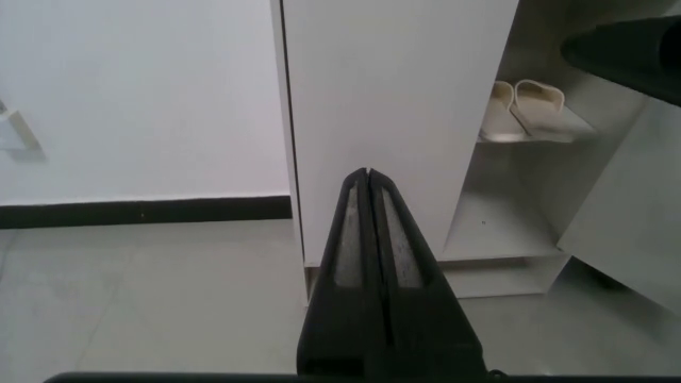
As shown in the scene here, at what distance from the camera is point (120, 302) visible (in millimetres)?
734

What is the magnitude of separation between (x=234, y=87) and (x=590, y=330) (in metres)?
0.866

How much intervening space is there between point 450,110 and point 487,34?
9.2 cm

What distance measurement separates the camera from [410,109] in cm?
42.9

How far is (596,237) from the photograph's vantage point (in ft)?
1.967

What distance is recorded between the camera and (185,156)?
2.570 ft

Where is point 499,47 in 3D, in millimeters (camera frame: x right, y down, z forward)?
(179, -166, 390)

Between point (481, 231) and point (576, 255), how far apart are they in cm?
16.6

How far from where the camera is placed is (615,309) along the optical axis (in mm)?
741

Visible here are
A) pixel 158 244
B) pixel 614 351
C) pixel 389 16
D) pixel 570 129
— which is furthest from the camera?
pixel 158 244

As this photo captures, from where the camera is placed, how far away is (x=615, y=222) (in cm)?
56.6

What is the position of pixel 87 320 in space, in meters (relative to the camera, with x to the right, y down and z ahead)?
(-0.511, 0.253, 0.704)

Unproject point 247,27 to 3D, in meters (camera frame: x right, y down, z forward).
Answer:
(-0.164, -0.299, 0.618)

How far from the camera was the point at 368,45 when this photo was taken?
0.374m

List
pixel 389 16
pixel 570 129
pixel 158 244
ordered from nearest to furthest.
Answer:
pixel 389 16 → pixel 570 129 → pixel 158 244

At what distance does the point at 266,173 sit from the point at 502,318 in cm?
60.4

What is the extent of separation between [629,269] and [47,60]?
1.085 metres

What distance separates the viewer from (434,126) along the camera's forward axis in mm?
449

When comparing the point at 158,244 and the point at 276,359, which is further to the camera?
the point at 158,244

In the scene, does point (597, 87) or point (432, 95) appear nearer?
point (432, 95)

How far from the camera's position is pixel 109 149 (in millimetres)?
758

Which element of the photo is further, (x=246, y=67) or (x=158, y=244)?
(x=158, y=244)

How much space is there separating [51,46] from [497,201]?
91.0 centimetres
